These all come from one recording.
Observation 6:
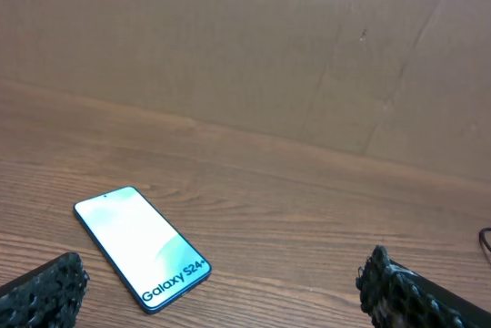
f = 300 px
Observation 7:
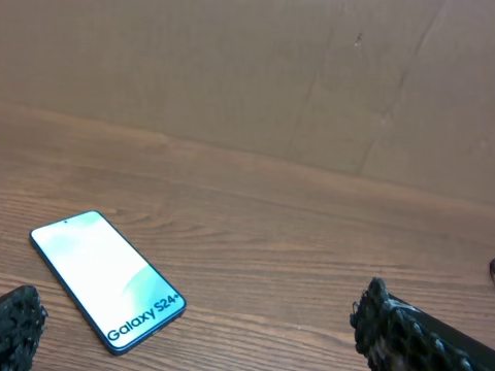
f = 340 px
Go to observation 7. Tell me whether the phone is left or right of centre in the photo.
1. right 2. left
2
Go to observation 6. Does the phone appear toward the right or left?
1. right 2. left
2
